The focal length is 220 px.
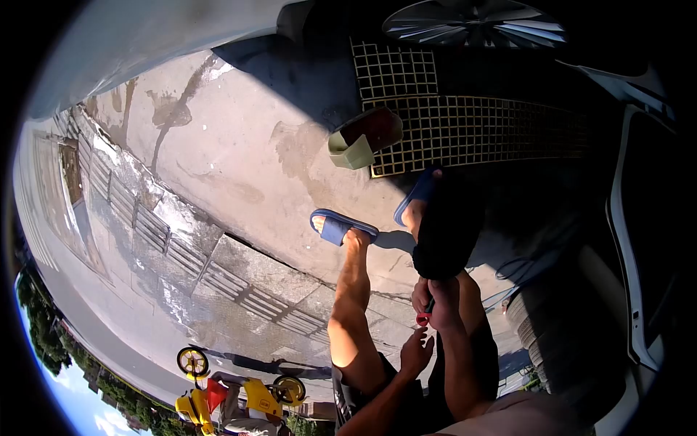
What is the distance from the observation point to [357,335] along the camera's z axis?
0.495 m

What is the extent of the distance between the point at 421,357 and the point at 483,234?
0.795 meters

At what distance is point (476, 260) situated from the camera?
108.8cm

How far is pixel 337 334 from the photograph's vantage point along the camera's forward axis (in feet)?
1.615

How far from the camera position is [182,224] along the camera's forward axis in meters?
0.911

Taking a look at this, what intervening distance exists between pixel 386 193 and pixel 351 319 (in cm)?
48.0

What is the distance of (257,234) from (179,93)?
2.364ft

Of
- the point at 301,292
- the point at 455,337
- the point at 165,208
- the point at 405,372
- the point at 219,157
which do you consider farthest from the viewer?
the point at 301,292

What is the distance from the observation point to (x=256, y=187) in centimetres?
80.3

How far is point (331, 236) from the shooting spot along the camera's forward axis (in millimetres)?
849

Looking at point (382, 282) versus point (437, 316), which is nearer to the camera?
point (437, 316)

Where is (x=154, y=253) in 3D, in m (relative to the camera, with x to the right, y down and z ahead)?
(-1.218, 0.182, 0.975)

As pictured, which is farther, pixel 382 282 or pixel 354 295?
pixel 382 282

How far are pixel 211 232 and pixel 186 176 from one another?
0.325 m

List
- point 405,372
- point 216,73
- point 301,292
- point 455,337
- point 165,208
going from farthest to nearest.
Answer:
point 301,292, point 165,208, point 216,73, point 405,372, point 455,337

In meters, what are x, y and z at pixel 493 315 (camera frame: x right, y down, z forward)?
(1.307, 0.834, 1.597)

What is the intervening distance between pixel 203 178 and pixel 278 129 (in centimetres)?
41.1

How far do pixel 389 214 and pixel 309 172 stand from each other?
0.344m

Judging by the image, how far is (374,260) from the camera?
112.0 centimetres

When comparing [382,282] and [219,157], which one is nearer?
[219,157]

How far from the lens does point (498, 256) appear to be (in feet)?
3.594

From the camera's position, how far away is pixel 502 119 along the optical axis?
65.0 centimetres

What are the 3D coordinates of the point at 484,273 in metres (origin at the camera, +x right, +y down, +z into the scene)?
(0.823, 0.303, 1.158)
